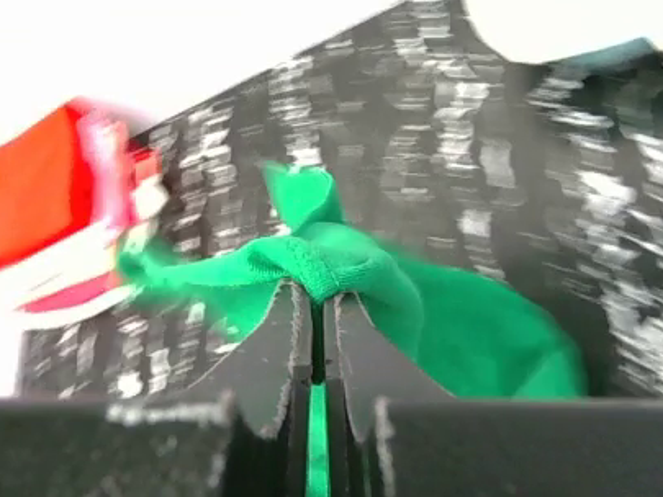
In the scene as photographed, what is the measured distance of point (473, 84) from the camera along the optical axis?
697 mm

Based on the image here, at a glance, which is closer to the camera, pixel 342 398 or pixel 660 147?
pixel 342 398

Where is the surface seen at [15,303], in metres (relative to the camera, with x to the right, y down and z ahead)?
(-0.450, 0.078, 0.910)

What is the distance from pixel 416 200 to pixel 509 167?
4.05 inches

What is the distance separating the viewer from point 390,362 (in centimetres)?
9.4

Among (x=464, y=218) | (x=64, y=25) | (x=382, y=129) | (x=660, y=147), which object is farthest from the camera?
(x=64, y=25)

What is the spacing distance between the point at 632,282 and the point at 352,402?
0.528m

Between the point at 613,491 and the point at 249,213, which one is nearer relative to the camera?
the point at 613,491

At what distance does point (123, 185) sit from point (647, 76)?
2.186ft

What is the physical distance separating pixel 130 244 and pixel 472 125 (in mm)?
475

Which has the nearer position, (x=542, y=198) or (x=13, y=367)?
(x=542, y=198)

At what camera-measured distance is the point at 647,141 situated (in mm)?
576

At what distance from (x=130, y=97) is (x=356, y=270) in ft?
2.857

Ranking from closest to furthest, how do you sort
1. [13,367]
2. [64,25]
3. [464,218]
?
[464,218]
[64,25]
[13,367]

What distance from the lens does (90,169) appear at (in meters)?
0.848

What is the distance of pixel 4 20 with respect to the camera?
774mm

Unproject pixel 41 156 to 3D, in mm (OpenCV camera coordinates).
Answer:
(-392, -125, 854)

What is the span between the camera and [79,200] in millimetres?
811

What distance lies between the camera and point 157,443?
0.110ft

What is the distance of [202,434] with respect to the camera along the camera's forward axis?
3.5cm

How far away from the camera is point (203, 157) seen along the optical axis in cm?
89.3

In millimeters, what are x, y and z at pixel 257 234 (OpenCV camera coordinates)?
(-90, -18, 788)

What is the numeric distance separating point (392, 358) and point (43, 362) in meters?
0.937
